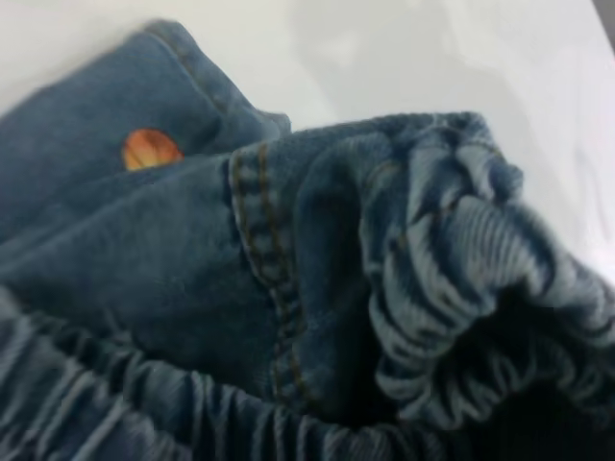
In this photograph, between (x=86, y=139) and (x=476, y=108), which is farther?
(x=476, y=108)

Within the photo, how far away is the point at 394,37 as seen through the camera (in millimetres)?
379

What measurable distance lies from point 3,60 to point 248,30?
123 millimetres

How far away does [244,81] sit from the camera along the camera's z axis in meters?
0.304

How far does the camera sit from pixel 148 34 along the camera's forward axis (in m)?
0.276

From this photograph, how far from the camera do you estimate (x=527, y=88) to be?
456 mm

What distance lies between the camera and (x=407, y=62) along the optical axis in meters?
0.382

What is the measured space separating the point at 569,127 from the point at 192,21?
326 millimetres

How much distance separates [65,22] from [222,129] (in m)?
0.080

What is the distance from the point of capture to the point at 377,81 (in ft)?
1.184

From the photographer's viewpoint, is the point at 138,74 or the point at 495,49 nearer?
the point at 138,74

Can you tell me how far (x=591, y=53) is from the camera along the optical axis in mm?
529

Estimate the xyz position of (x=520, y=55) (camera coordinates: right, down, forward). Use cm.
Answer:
(16.0, -14.2, 46.1)

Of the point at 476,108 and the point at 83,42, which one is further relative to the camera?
the point at 476,108

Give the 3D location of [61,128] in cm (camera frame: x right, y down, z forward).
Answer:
(-10.4, -4.5, 24.4)

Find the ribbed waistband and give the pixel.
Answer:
(461,279)

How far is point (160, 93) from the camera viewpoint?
0.272m

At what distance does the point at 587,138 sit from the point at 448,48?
0.542 ft
